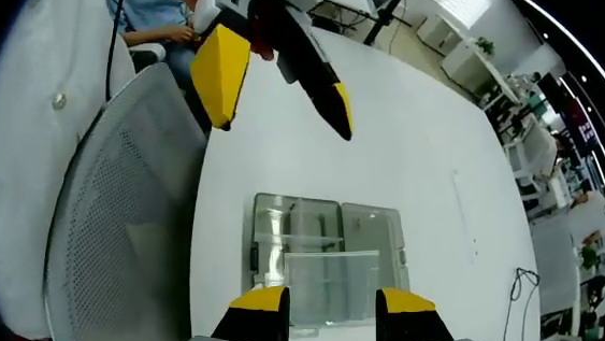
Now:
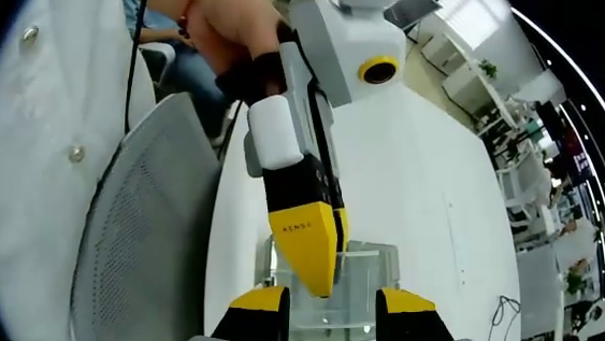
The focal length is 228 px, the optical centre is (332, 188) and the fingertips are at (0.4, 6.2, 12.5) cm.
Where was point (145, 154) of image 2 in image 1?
[125, 119]
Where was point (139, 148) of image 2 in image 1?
[119, 112]
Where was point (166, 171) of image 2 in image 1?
[146, 141]
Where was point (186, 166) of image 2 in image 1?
[168, 137]
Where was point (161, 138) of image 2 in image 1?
[142, 106]
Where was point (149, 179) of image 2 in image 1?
[130, 146]
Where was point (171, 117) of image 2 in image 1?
[151, 86]
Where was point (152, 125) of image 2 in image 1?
[132, 91]
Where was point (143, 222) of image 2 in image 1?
[123, 190]
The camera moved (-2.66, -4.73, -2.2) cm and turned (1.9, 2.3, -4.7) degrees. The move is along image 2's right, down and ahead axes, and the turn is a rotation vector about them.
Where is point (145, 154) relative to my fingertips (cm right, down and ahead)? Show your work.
In image 1: (125, 119)
Lens distortion: too large to triangulate
Depth by eye ≈ 17.0 cm
Right of the camera ≈ -18.8 cm
Down from the camera ≈ -3.4 cm
From the fingertips = (right, down, depth) - fingertips = (-18.8, -3.4, 17.0) - (0.4, 6.2, 12.5) = (-19.2, -9.6, 4.5) cm
Between the fingers? no
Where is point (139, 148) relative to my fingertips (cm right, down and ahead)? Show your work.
In image 1: (119, 112)
Lens distortion: too large to triangulate
Depth by eye ≈ 15.9 cm
Right of the camera ≈ -18.7 cm
Down from the camera ≈ -3.8 cm
From the fingertips = (right, down, depth) - fingertips = (-18.7, -3.8, 15.9) - (0.4, 6.2, 12.5) = (-19.1, -10.0, 3.4) cm
Between the fingers? no
